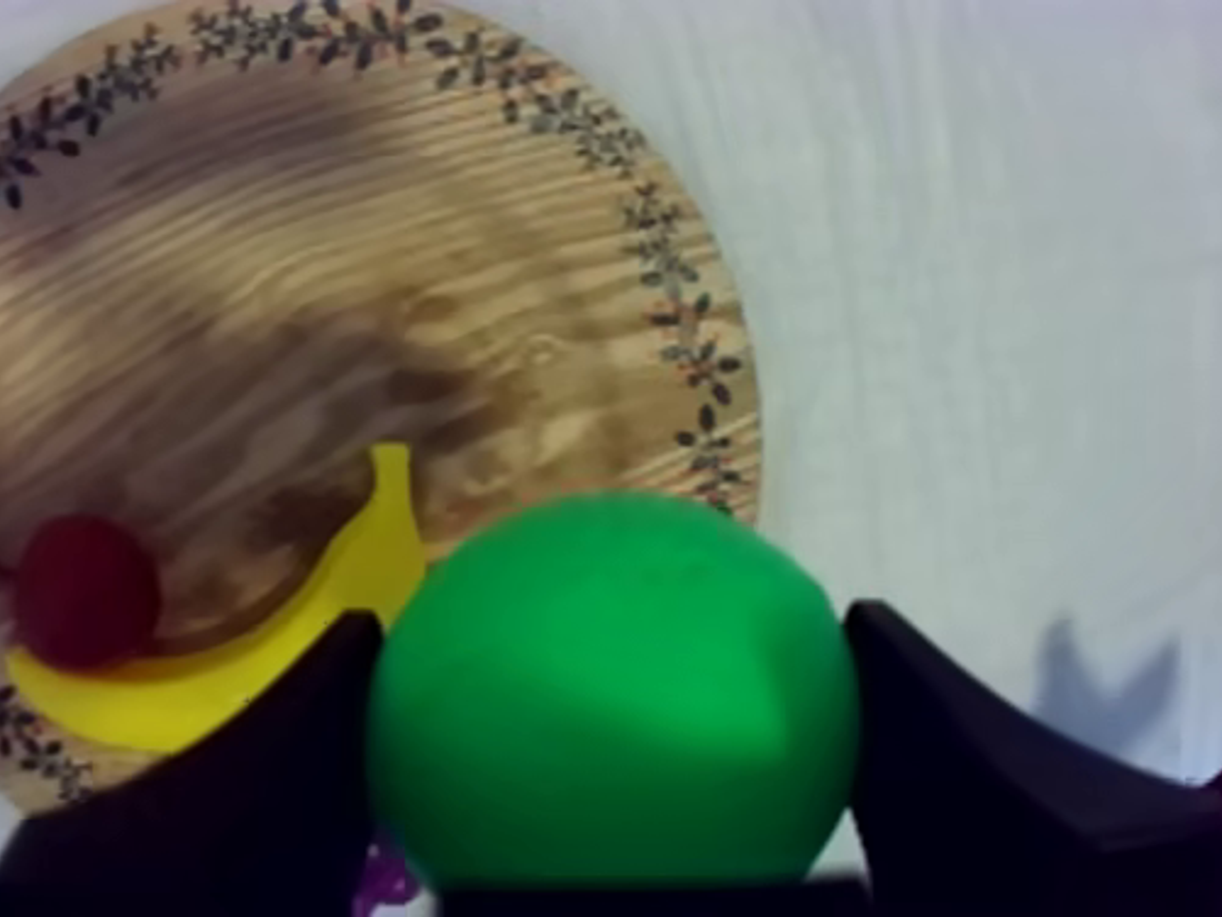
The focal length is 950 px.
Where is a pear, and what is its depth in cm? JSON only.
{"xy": [611, 698], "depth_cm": 10.8}
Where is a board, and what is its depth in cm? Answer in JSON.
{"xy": [269, 318], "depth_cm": 29.8}
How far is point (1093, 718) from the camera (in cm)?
44.7
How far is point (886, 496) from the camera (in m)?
0.382
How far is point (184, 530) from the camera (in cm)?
30.0
